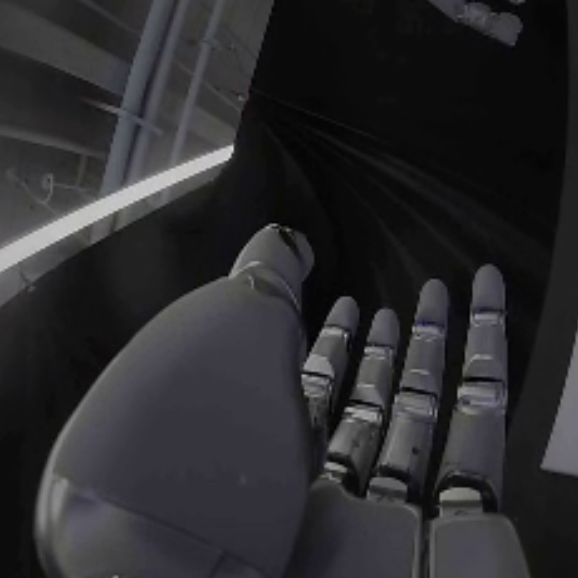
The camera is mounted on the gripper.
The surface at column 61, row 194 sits 214 cm from the camera.
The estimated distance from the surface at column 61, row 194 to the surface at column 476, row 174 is 256 cm.
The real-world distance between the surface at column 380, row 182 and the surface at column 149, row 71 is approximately 188 cm.
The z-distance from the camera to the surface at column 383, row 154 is 127 cm.
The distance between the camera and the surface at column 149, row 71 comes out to 216 cm.
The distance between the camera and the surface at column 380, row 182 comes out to 123 cm.
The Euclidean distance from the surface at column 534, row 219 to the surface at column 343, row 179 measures 70 cm.
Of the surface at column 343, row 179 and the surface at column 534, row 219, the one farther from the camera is the surface at column 343, row 179.
